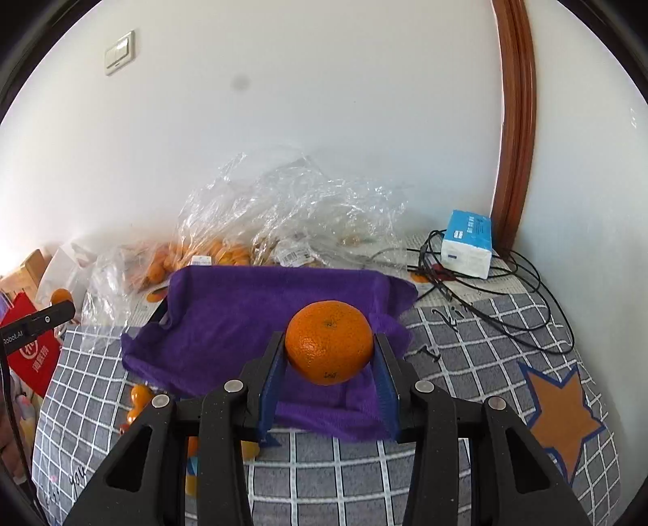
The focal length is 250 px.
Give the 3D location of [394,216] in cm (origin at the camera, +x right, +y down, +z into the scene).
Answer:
(11.0, -9.9, 40.4)

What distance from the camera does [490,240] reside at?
1.171ft

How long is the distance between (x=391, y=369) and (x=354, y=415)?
143 millimetres

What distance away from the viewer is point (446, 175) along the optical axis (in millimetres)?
440

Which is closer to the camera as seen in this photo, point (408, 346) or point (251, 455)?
point (251, 455)

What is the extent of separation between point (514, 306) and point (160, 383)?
513 millimetres

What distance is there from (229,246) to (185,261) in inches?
3.80

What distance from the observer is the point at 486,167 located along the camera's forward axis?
42.5 centimetres

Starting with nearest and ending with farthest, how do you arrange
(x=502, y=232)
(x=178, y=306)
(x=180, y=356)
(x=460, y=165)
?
(x=180, y=356) < (x=178, y=306) < (x=460, y=165) < (x=502, y=232)

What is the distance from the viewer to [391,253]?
413mm

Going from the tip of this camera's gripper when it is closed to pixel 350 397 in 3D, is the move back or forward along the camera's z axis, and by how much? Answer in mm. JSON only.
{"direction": "forward", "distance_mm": 106}

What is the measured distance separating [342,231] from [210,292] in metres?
0.247

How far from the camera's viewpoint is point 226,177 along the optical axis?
326 mm

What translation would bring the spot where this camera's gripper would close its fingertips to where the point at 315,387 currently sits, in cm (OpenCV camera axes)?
(-1.6, 8.5, 12.2)

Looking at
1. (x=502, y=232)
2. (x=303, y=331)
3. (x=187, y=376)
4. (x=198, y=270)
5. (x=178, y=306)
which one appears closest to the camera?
(x=303, y=331)

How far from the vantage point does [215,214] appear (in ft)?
1.384

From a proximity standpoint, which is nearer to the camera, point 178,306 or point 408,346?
point 408,346

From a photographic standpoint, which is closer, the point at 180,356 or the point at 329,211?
the point at 180,356

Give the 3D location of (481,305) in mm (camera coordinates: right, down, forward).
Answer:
(229, 46, 322)

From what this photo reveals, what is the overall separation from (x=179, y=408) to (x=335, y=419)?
0.546 feet

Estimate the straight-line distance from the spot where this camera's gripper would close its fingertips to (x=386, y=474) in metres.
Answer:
0.162

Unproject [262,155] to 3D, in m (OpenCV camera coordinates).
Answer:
(-0.121, -0.217, 0.406)

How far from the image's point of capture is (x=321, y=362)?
0.097 meters

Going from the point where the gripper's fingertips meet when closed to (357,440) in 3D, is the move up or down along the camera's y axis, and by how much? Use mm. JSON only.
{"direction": "down", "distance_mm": 123}

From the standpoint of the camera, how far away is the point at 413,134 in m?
0.392

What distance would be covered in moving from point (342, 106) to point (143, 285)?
508mm

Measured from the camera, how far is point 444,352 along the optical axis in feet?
0.879
